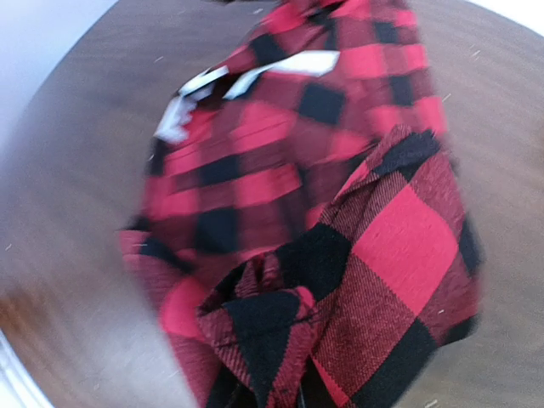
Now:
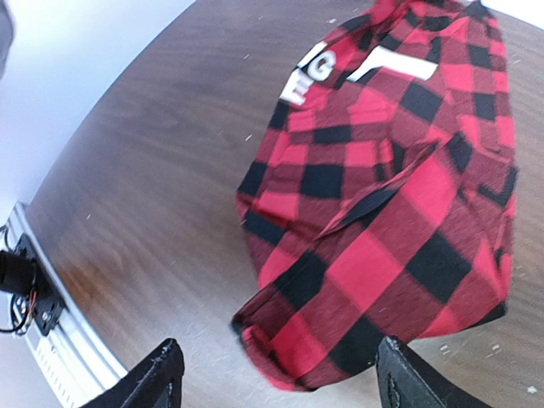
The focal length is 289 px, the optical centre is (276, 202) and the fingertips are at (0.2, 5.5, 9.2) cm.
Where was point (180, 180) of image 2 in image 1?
[84, 210]
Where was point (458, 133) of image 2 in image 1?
[378, 132]
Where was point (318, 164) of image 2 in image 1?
[209, 210]
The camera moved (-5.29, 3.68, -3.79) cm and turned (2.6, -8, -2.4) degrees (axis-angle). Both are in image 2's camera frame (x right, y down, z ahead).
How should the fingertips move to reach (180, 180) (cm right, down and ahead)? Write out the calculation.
Match in image 1: (84, 210)
Lens distortion: too large to triangulate
Estimated depth ~ 31.7 cm
Right of the camera ~ -10.9 cm
Down from the camera ~ -2.5 cm
From the fingertips = (right, down, depth) - fingertips = (-10.9, -2.5, 31.7) - (0.2, 5.5, 9.2) = (-11.1, -8.0, 22.5) cm
Between the fingers? no
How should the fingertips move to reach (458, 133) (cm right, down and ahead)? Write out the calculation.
Match in image 1: (378, 132)
Lens distortion: too large to triangulate
Estimated depth ~ 23.1 cm
Right of the camera ~ 17.3 cm
Down from the camera ~ -6.6 cm
From the fingertips = (right, down, depth) - fingertips = (17.3, -6.6, 23.1) - (0.2, 5.5, 9.2) = (17.1, -12.1, 13.9) cm
Between the fingers? no
